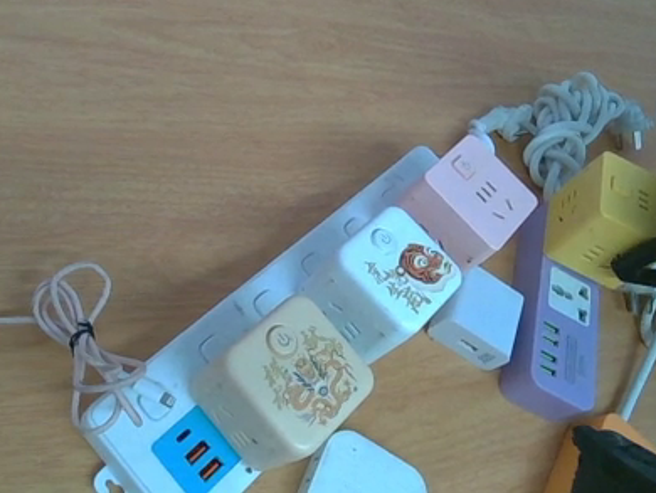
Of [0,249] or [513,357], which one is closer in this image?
[0,249]

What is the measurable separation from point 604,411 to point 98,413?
349 mm

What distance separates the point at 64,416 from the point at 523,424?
11.30 inches

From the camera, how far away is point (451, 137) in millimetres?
539

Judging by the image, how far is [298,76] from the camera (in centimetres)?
49.6

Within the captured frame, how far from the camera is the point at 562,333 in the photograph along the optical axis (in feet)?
1.478

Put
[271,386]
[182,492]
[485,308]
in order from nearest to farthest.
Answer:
1. [271,386]
2. [182,492]
3. [485,308]

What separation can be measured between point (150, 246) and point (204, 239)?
0.113 feet

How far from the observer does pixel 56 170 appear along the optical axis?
14.70 inches

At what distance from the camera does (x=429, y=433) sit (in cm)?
40.8

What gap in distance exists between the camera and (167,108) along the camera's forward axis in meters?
0.429

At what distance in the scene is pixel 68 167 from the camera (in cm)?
37.8

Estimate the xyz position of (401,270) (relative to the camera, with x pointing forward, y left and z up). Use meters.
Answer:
(0.338, -0.036, -0.012)

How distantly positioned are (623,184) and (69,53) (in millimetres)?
372

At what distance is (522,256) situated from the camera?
0.494m

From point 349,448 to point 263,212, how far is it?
15.5 centimetres

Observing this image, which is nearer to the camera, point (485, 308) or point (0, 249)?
point (0, 249)

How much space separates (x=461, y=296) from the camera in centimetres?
43.0

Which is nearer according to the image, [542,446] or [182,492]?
[182,492]

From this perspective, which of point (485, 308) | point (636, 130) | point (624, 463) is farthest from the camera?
point (636, 130)

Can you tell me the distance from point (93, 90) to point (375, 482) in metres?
0.292

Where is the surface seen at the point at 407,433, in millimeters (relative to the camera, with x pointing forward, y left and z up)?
(401, -46, -111)

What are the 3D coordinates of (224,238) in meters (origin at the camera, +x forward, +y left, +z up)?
(0.405, 0.065, 0.005)
